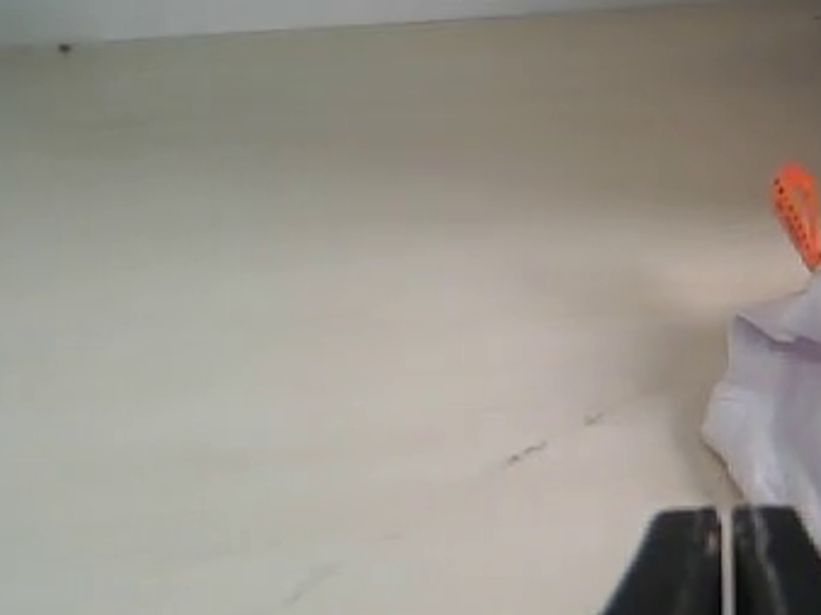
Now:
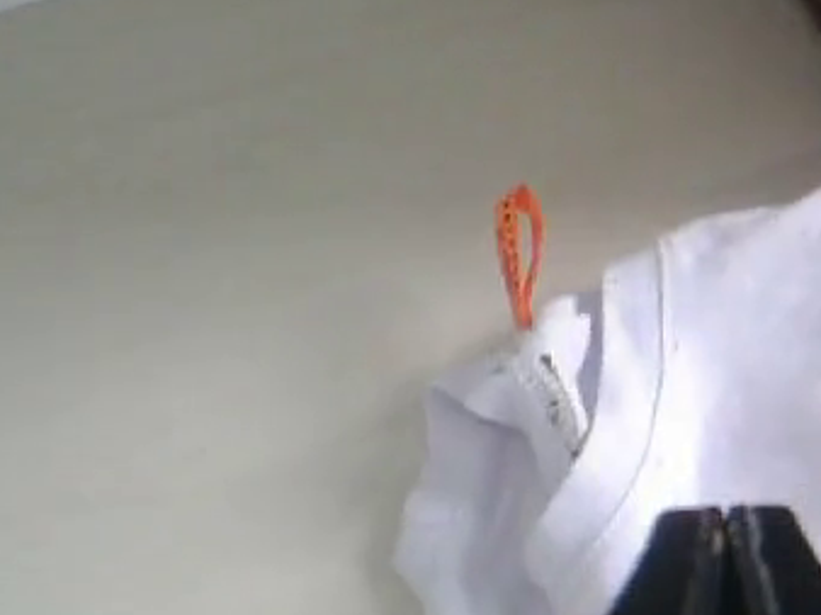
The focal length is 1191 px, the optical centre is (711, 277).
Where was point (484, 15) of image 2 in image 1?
[652, 81]
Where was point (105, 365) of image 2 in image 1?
[304, 246]
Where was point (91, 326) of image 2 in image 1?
[297, 222]
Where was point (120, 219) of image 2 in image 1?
[334, 161]
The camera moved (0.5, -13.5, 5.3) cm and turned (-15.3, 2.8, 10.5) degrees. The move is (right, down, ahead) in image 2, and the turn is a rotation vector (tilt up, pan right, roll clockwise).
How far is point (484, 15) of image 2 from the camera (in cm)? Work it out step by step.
Match in image 1: (652, 81)
Lens distortion: small
With the camera's turn undone = (652, 81) rotated by (15.3, -2.8, -10.5) degrees = (517, -248)
Disparity in y = -248 − 15 = -263 px
Pixels from centre = -248 − 277 = -525 px
Depth = (focal length × move down − pixels from centre × move ahead) ÷ disparity = (1191 × (-13.5) − (-525) × 5.3) ÷ (-263) = (-16078.5 − (-2782.5)) ÷ (-263) = -13296 ÷ (-263) = 50.6 cm
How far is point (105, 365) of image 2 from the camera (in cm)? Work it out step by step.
Match in image 1: (304, 246)
Lens distortion: small
With the camera's turn undone = (304, 246) rotated by (15.3, -2.8, -10.5) degrees = (193, 2)
Disparity in y = 2 − 365 = -363 px
Pixels from centre = 2 − 277 = -275 px
Depth = (focal length × move down − pixels from centre × move ahead) ÷ disparity = (1191 × (-13.5) − (-275) × 5.3) ÷ (-363) = (-16078.5 − (-1457.5)) ÷ (-363) = -14621 ÷ (-363) = 40.3 cm
